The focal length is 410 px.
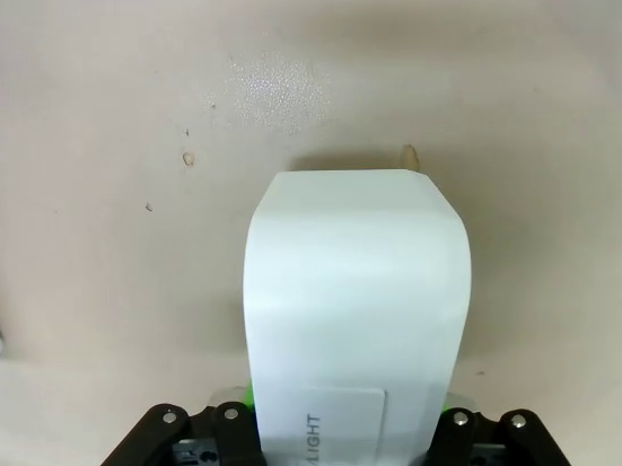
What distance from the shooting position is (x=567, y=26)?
0.362ft

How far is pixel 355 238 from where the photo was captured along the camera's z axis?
3.25 inches

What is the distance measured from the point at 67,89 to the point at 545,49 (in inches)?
6.93

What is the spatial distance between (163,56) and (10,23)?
77 mm

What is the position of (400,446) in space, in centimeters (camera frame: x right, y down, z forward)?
(2.3, 5.4, 9.2)

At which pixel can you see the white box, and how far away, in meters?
[358,290], 0.080 meters

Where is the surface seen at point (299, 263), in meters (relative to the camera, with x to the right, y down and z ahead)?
(-0.002, 0.006, 0.081)

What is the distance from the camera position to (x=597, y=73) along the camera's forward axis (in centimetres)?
11.6

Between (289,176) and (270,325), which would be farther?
(289,176)

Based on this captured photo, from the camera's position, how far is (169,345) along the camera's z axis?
0.588 feet

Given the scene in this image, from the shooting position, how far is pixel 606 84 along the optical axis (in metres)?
0.12

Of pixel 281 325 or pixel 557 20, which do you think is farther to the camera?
pixel 557 20

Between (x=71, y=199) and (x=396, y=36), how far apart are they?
0.14 metres

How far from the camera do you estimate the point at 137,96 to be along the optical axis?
132 millimetres

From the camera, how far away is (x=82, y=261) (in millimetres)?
163

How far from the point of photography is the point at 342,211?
0.09 metres

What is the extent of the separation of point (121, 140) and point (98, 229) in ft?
0.14

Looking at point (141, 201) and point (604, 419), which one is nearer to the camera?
point (141, 201)
